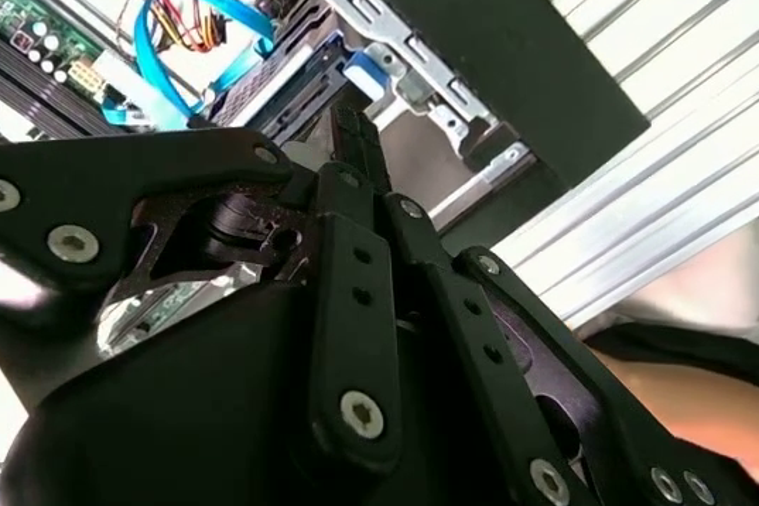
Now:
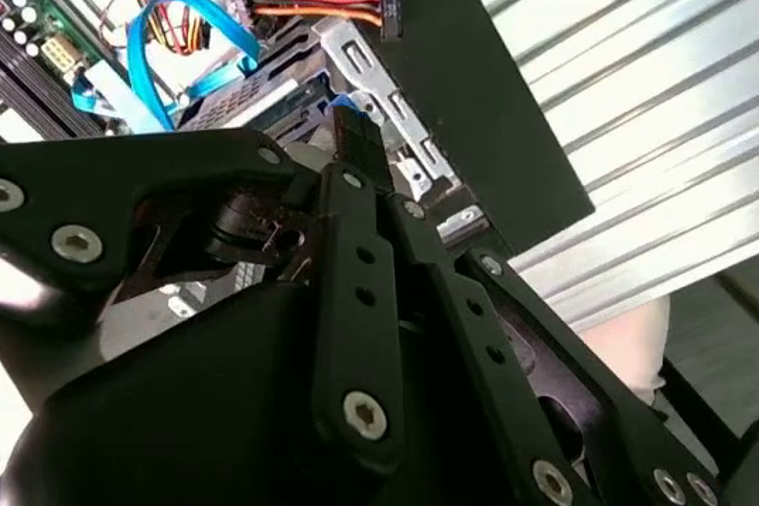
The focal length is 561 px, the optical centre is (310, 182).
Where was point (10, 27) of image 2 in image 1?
[36, 58]
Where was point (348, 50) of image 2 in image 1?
[354, 0]
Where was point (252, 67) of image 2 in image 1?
[268, 48]
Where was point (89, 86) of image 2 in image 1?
[120, 101]
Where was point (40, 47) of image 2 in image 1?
[67, 72]
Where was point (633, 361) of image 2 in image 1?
[733, 292]
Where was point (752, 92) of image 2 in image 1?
out of view
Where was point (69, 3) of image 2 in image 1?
[88, 25]
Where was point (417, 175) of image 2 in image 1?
[451, 122]
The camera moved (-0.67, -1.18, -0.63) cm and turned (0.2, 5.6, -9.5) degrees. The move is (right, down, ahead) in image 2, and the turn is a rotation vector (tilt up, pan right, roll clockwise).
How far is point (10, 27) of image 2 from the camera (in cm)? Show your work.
Match in image 1: (36, 58)
Lens distortion: small
Corrected for the turn = (36, 58) rotated by (-0.2, -5.6, 9.5) degrees = (-9, 3)
Parallax in y = 3 - 27 = -24 px
Pixels from centre = 3 - 182 = -179 px
Depth = (focal length * move down - pixels from centre * move ahead) / parallax = (561 * (-1.18) - (-179) * (-0.63)) / (-24) = (-661.98 - 112.77) / (-24) = -774.75 / (-24) = 32.3 cm
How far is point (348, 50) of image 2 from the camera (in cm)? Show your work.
Match in image 1: (354, 0)
Lens distortion: small
Corrected for the turn = (354, 0) rotated by (-0.2, -5.6, 9.5) degrees = (328, 8)
Parallax in y = 8 - 50 = -42 px
Pixels from centre = 8 - 182 = -174 px
Depth = (focal length * move down - pixels from centre * move ahead) / parallax = (561 * (-1.18) - (-174) * (-0.63)) / (-42) = (-661.98 - 109.62) / (-42) = -771.6 / (-42) = 18.4 cm
